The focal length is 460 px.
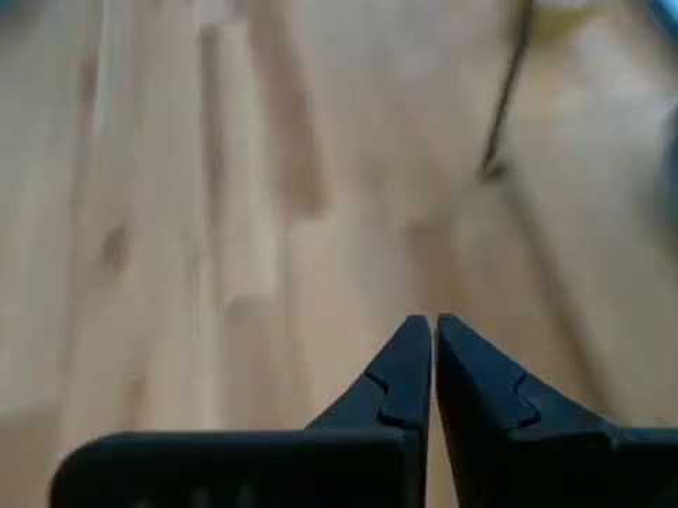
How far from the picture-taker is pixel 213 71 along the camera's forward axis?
1.345 ft

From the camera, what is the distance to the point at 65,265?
0.335 m

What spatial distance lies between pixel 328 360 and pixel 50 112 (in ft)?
1.041

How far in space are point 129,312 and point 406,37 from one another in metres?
0.320

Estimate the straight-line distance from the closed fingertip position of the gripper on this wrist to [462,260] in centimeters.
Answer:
21.0

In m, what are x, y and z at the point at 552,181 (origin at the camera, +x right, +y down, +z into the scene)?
(0.136, -0.046, 0.276)

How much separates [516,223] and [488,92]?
127mm

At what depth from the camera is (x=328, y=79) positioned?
393mm

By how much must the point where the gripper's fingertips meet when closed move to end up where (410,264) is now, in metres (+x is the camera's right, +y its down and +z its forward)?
(0.026, -0.012, 0.202)

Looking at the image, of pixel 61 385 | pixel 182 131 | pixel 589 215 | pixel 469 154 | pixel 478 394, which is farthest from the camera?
pixel 182 131

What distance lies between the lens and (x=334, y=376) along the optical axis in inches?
11.07

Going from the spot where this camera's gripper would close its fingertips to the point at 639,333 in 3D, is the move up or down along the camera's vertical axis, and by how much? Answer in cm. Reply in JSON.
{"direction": "down", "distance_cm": 2.4}

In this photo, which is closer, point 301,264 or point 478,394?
point 478,394

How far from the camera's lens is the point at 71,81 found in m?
0.419

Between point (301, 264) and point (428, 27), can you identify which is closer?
point (301, 264)

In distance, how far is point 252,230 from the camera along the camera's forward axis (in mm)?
333

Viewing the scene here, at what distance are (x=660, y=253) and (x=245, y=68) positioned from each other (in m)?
0.352

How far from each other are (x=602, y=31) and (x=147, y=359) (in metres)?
0.456

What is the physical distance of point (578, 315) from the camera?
237mm

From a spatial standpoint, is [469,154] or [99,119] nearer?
[469,154]

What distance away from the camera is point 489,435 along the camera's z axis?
6.1 cm

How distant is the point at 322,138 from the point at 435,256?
0.133 meters

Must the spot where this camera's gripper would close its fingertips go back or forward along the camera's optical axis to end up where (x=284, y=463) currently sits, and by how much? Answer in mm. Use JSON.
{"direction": "back", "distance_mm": 72}

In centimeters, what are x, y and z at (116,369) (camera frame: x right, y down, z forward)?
(-13.6, 7.1, 29.8)

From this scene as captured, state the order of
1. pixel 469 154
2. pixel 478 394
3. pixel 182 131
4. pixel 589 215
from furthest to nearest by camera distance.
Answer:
pixel 182 131, pixel 469 154, pixel 589 215, pixel 478 394

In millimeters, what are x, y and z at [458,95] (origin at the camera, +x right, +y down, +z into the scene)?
(100, -133, 373)

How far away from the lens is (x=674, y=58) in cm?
36.6
